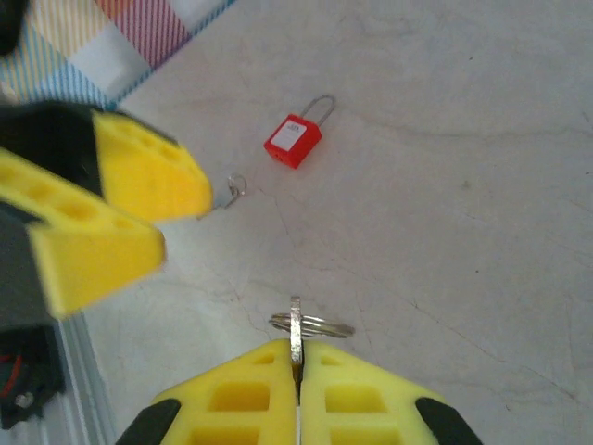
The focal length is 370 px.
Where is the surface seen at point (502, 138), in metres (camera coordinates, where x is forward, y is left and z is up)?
(0.291, -0.169, 0.069)

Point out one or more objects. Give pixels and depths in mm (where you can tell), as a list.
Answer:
- table (482, 185): 279 mm
- red padlock (294, 142): 351 mm
- key (295, 324)

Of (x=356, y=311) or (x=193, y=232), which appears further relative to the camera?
(x=193, y=232)

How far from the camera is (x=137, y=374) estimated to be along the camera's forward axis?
1.063 feet

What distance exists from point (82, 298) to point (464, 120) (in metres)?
0.313

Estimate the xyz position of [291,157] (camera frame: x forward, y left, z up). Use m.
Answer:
(0.350, 0.001, 0.064)

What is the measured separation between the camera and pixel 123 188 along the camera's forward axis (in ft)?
0.574

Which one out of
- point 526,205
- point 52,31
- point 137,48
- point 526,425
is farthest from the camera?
point 137,48

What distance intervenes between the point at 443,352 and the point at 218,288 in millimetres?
194

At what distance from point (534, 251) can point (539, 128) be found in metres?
0.105

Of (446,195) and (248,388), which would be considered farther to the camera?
(446,195)

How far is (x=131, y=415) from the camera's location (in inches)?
12.11

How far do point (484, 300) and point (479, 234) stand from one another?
1.95 inches

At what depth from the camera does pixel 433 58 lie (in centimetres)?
35.8

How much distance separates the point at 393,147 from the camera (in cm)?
32.8

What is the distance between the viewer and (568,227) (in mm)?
243

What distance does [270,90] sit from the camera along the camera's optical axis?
0.435 m

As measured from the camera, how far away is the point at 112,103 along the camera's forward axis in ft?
2.004
